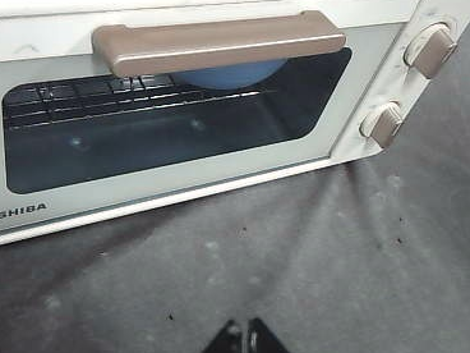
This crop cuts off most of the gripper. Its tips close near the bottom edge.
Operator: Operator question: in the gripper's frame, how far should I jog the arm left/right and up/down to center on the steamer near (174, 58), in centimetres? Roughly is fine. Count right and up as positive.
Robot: (-3, 4)
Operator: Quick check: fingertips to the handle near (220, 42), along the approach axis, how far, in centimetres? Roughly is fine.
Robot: 19
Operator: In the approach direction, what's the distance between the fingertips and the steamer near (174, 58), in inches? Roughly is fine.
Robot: 7
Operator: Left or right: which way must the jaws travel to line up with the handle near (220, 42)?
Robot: left
